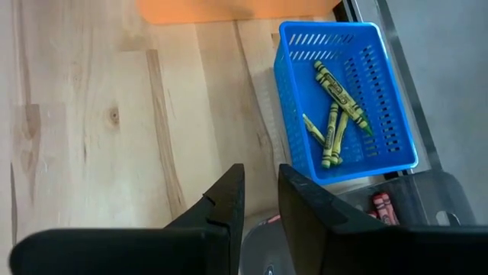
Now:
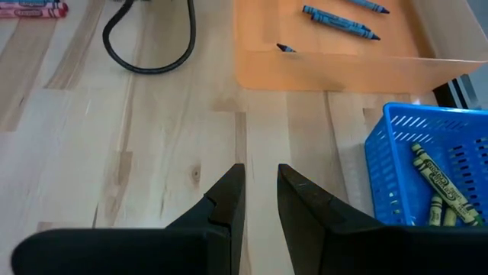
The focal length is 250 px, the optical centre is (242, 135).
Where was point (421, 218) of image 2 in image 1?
[323, 122]
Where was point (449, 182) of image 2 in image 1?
[343, 90]
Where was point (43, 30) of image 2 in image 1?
out of view
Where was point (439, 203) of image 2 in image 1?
[336, 108]
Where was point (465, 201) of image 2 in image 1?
[354, 103]
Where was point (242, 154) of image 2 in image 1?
[159, 92]
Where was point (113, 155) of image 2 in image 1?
[17, 109]
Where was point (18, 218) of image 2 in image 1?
out of view
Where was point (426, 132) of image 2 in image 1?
[324, 48]
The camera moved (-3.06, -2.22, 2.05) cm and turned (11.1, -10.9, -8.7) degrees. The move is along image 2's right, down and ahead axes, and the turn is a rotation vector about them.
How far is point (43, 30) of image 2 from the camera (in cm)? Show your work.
Match in image 1: out of view, so can't triangulate
Depth ≈ 27.9 cm
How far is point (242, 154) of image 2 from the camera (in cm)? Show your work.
Match in image 1: (159, 92)
Lens distortion: small
Corrected for the turn = (159, 92) rotated by (-11.1, 10.9, 8.7) degrees = (214, 134)
Parallax in x = 214 − 242 = -28 px
Pixels from centre = 214 − 242 = -28 px
Depth = (focal length × move right − pixels from centre × move ahead) ÷ parallax = (250 × (-3.06) − (-28) × 2.05) ÷ (-28) = (-765 − (-57.4)) ÷ (-28) = -707.6 ÷ (-28) = 25.3 cm
